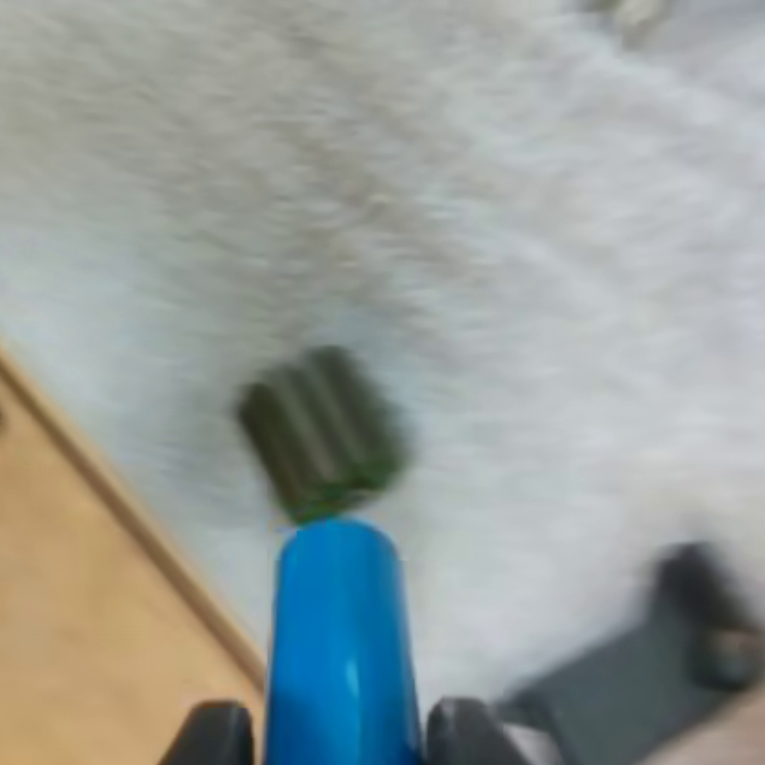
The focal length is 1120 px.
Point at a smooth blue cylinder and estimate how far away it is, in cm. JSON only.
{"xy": [343, 756], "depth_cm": 10.5}
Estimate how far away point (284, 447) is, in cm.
32.5
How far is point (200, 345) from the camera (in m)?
0.390
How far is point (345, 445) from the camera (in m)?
0.318
